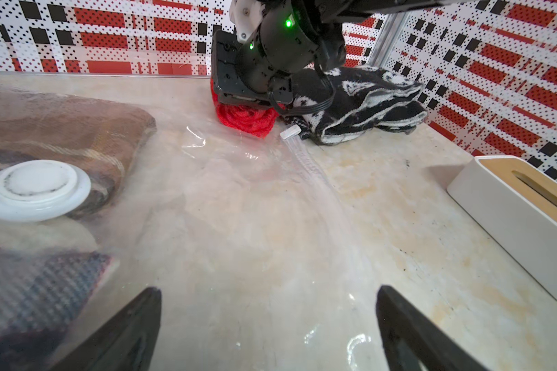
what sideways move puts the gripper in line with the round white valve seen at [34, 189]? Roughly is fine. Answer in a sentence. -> For the fingers to line up with the round white valve seen at [34, 189], the hand should shift 15 cm left.
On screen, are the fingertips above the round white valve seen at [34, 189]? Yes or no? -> No.
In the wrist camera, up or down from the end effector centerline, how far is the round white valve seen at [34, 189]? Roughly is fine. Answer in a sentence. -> To bring the jaws onto the round white valve seen at [34, 189] vertically in the wrist view, the gripper should travel 1 cm up.
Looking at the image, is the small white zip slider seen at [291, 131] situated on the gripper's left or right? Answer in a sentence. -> Aligning the TCP with the small white zip slider seen at [291, 131] requires a shift to the right.
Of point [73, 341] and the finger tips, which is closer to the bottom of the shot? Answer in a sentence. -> Point [73, 341] is closer to the bottom edge than the finger tips.
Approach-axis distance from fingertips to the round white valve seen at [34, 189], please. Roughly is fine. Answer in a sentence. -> Moving straight along its axis, the tool tip reaches the level of the round white valve seen at [34, 189] after 6 cm.
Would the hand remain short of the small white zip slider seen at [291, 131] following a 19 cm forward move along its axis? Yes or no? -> yes
